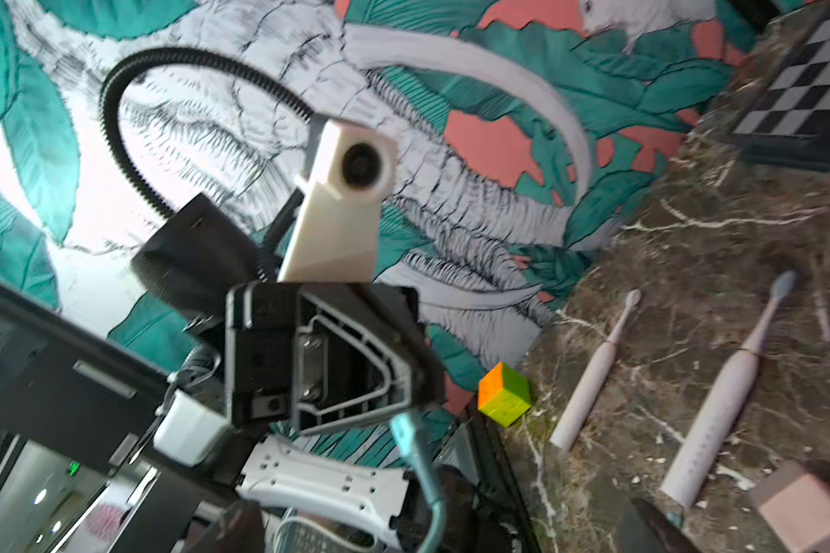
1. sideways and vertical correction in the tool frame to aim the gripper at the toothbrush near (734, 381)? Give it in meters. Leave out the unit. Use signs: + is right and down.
0.251, 0.148
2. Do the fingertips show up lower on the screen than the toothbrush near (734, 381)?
yes
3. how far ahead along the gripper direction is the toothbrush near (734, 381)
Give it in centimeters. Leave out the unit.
22.5
